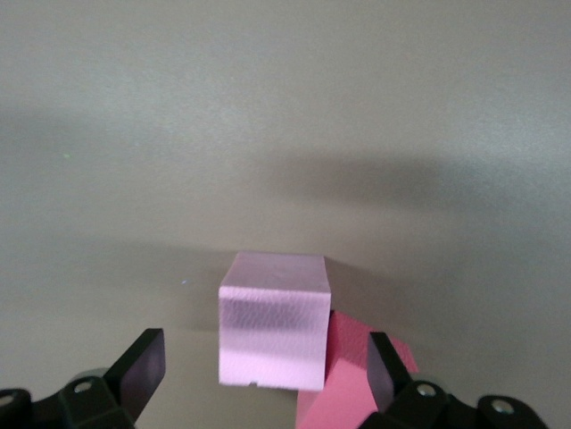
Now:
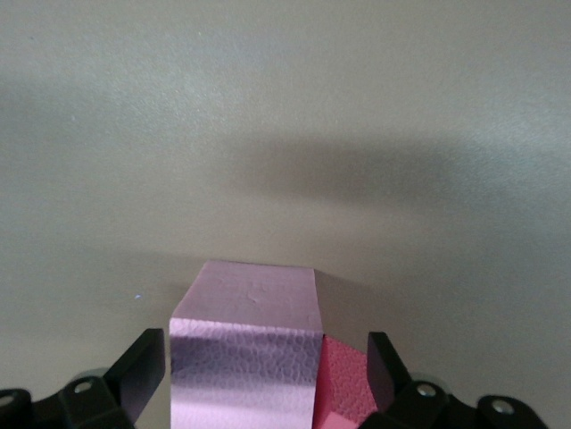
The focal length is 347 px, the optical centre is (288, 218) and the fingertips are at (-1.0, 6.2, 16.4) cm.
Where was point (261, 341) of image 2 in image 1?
[286, 302]
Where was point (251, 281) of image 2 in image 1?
[275, 264]
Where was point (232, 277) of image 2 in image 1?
[260, 262]
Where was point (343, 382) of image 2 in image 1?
[348, 341]
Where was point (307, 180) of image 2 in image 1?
[317, 187]
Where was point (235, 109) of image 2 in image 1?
[259, 133]
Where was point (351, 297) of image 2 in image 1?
[356, 278]
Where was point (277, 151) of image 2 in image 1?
[292, 164]
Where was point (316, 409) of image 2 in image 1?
[327, 357]
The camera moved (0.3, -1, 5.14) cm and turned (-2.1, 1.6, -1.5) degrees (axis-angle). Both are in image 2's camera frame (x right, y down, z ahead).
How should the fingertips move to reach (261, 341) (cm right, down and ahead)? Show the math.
Match in image 1: (286, 302)
Lens distortion: small
Corrected for the turn = (286, 302) rotated by (2.1, -1.6, 1.5) degrees = (274, 288)
Disparity in y = 288 - 341 = -53 px
Pixels from centre = 288 - 218 = 70 px
Depth = (focal length * move down - pixels from centre * move ahead) / disparity = (347 * (-1) - 70 * 5.14) / (-53) = (-347 - 359.8) / (-53) = -706.8 / (-53) = 13.3 cm
Right of the camera = (x - centre x) * depth / focal length = (261 - 288) * 13.3 / 347 = -1.0 cm
Down from the camera = (y - centre y) * depth / focal length = (341 - 218) * 13.3 / 347 = 4.7 cm
From the fingertips = (right, down, depth) - fingertips = (-1.0, 4.7, 13.3) - (-1.0, 6.2, 16.4) = (0.0, -1.5, -3.1) cm
Between the fingers? maybe
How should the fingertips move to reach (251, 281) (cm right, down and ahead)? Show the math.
Match in image 1: (275, 264)
Lens distortion: small
Corrected for the turn = (275, 264) rotated by (2.1, -1.6, 1.5) degrees = (264, 251)
Disparity in y = 251 - 281 = -30 px
Pixels from centre = 251 - 218 = 33 px
Depth = (focal length * move down - pixels from centre * move ahead) / disparity = (347 * (-1) - 33 * 5.14) / (-30) = (-347 - 169.62) / (-30) = -516.62 / (-30) = 17.2 cm
Right of the camera = (x - centre x) * depth / focal length = (251 - 288) * 17.2 / 347 = -1.8 cm
Down from the camera = (y - centre y) * depth / focal length = (281 - 218) * 17.2 / 347 = 3.1 cm
From the fingertips = (right, down, depth) - fingertips = (-1.8, 3.1, 17.2) - (-1.0, 6.2, 16.4) = (-0.8, -3.1, 0.8) cm
Between the fingers? no
